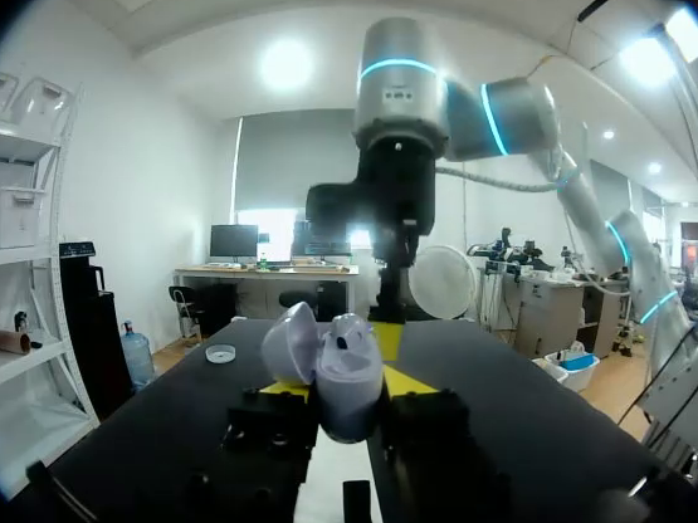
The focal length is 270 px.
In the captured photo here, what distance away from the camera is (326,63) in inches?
73.54

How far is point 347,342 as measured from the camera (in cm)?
9.9

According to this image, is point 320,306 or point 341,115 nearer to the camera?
point 320,306

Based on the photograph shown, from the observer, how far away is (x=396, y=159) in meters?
0.209

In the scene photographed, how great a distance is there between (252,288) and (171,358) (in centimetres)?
114.1

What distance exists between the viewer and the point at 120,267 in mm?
1459

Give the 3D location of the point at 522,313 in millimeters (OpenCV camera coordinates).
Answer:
(1374, 403, 1741)

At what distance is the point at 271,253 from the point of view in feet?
9.256

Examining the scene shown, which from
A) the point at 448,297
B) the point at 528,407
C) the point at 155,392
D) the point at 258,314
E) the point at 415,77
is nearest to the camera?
the point at 415,77

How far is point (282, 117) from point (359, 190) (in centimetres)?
315.9

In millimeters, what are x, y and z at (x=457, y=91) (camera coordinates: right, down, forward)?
(118, -188, 229)

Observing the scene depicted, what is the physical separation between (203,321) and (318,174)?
1930mm

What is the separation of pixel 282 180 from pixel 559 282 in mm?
2817

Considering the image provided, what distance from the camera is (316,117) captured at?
9.070ft

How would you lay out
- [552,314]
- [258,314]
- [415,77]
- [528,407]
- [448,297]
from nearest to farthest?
1. [415,77]
2. [528,407]
3. [448,297]
4. [552,314]
5. [258,314]

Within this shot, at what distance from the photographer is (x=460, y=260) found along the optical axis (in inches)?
43.49

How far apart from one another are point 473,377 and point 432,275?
0.792 metres

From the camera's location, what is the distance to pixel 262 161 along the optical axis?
2807 millimetres

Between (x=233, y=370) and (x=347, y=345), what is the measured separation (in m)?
0.396

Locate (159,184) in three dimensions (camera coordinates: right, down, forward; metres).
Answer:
(-1.720, -0.717, 1.878)

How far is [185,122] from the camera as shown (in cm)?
210.1

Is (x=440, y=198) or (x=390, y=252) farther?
(x=440, y=198)

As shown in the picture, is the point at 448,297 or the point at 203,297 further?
the point at 203,297
